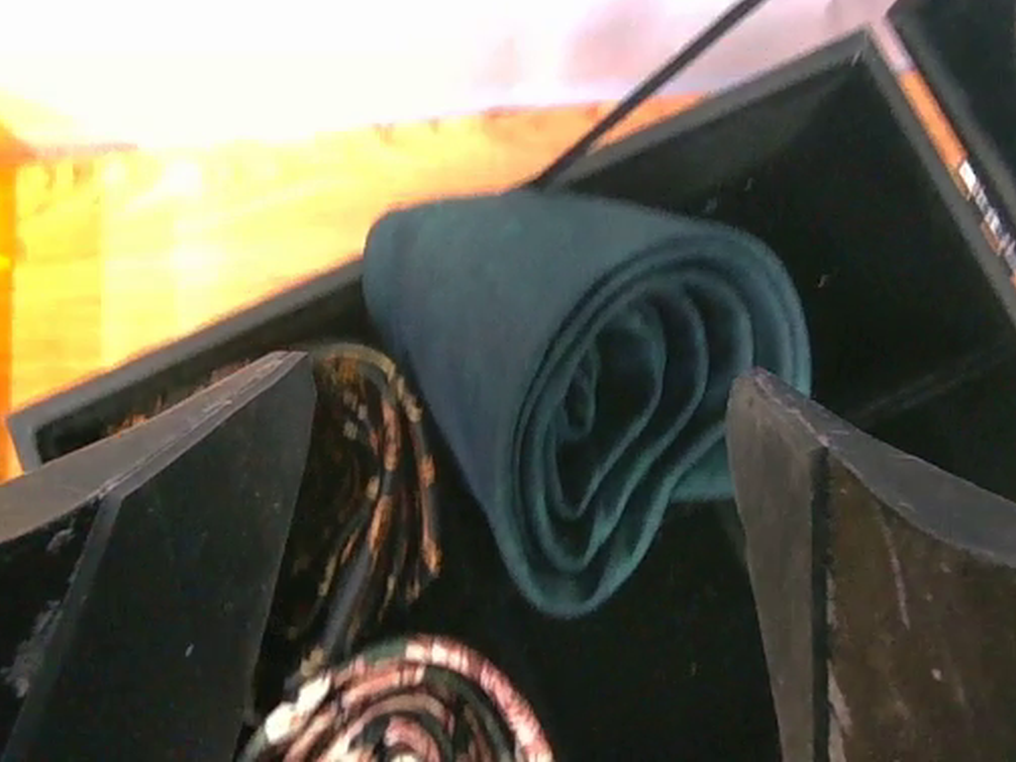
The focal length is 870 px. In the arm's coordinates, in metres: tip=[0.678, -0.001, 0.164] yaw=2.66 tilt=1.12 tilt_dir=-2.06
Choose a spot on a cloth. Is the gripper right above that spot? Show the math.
Cloth: at (578, 312)
Going straight down, the gripper lands at: (519, 393)
Error right in the picture ≈ 0.012 m
Error up in the picture ≈ 0.016 m
Picture right, in the arm's axes = (cos(yaw), sin(yaw)) = (cos(2.66), sin(2.66)) = (-0.886, 0.463)
Picture up, in the arm's axes = (-sin(yaw), cos(yaw)) = (-0.463, -0.886)
Move = error right × picture right + error up × picture up = 0.012 × (-0.886, 0.463) + 0.016 × (-0.463, -0.886) = (-0.018, -0.009) m
New position = tip + move = (0.678, -0.001) + (-0.018, -0.009) = (0.660, -0.010) m
Distance to move = √((-0.018)² + (-0.009)²) = 0.02012 m
Lined up (within 0.02 m)? 0.02012 ≥ 0.02, so no
